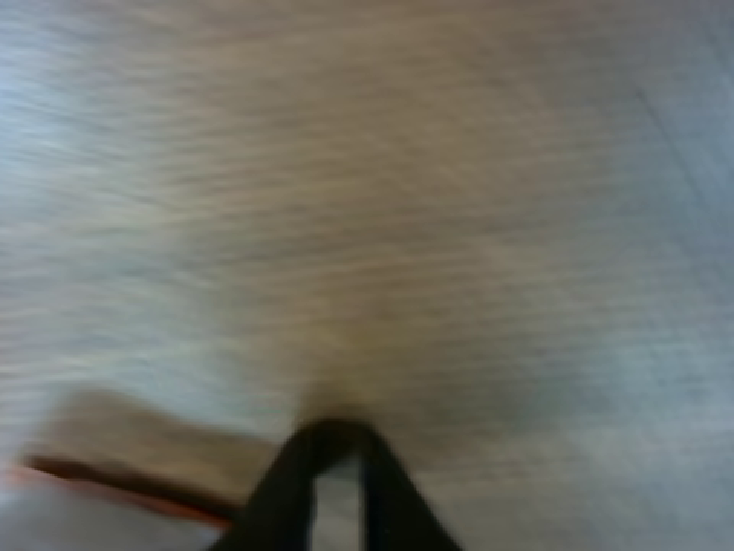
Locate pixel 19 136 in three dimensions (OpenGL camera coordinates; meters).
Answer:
(-0.054, 0.021, -0.073)

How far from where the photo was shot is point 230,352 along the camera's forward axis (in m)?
0.088

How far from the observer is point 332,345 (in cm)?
8.8

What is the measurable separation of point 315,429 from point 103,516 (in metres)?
0.051

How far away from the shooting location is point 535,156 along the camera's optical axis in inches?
3.05

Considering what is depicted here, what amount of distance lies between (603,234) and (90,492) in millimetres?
109

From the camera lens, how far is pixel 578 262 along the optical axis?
84 mm

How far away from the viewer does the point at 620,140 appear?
0.077m

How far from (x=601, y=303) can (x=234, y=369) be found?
65mm

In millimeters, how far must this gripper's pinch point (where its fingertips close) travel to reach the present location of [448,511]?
28

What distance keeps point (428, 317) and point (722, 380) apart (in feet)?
0.183

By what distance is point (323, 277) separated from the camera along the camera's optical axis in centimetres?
8.3

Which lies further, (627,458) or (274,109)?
(627,458)

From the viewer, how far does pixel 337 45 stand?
0.070m

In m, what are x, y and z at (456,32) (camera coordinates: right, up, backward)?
(0.013, 0.034, -0.071)

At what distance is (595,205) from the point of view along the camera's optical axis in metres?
0.081

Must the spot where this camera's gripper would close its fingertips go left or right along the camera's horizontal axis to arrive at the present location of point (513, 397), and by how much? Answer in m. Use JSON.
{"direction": "right", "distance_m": 0.033}

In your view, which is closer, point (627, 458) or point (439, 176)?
point (439, 176)

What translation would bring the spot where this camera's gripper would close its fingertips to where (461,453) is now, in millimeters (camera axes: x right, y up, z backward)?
(24, 0, -3)

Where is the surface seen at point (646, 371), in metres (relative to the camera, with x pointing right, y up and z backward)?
(0.050, -0.017, -0.092)

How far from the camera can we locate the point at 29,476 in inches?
3.79

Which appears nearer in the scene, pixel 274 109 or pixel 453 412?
pixel 274 109

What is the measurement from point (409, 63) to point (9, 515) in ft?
0.388

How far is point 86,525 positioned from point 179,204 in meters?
0.075
